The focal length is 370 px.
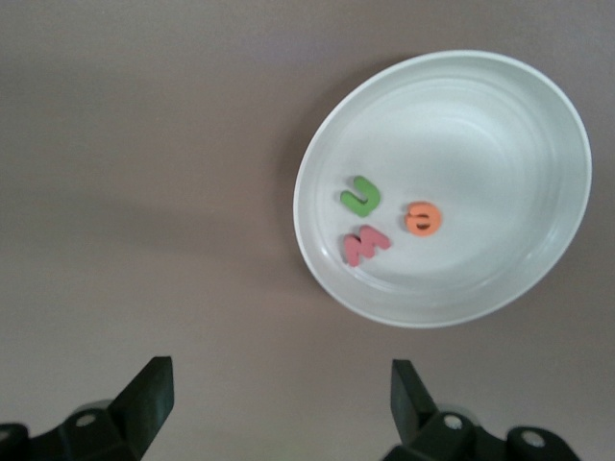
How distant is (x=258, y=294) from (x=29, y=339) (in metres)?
0.226

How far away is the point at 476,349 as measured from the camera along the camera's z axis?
0.335m

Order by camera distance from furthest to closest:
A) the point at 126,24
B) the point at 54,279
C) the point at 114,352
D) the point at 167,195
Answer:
the point at 114,352 > the point at 54,279 > the point at 167,195 > the point at 126,24

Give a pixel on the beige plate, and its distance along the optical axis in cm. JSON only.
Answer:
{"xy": [538, 144], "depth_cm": 24.6}

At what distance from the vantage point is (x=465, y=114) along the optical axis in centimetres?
24.5

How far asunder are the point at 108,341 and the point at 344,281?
230 millimetres

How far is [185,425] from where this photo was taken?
15.35 inches

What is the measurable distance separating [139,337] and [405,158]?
280mm

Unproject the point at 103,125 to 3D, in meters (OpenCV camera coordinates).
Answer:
(-0.145, -0.075, 0.259)

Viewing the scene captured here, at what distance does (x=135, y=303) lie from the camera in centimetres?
32.4

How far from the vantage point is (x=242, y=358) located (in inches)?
13.66

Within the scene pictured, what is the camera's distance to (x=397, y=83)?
22.8 cm

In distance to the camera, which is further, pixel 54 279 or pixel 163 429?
pixel 163 429

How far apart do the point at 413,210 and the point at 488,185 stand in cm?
5.6

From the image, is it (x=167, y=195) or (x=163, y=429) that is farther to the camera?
(x=163, y=429)

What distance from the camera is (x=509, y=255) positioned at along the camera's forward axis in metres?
0.282

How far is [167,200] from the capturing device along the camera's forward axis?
282 mm

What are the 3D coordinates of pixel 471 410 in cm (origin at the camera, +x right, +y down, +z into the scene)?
(16.1, 17.8, 36.8)
